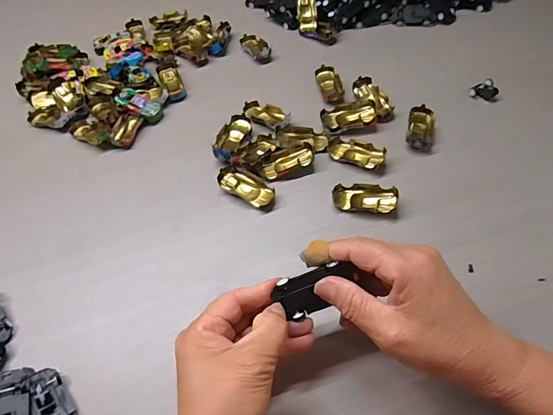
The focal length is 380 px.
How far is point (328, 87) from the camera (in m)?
0.495
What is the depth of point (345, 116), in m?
0.449
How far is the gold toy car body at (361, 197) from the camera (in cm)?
39.4
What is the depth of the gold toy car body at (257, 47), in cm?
56.1
